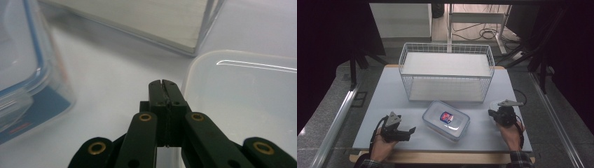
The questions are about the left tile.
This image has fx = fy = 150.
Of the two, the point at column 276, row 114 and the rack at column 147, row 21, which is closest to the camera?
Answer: The point at column 276, row 114.
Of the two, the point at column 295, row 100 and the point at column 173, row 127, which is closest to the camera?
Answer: The point at column 173, row 127.
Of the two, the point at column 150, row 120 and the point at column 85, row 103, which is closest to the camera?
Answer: The point at column 150, row 120.
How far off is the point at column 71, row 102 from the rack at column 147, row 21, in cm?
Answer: 15 centimetres.
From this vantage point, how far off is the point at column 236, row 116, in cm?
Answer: 16 centimetres.
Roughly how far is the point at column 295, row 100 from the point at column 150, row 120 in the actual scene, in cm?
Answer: 18 centimetres.
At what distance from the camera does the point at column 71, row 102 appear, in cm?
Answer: 18 centimetres.
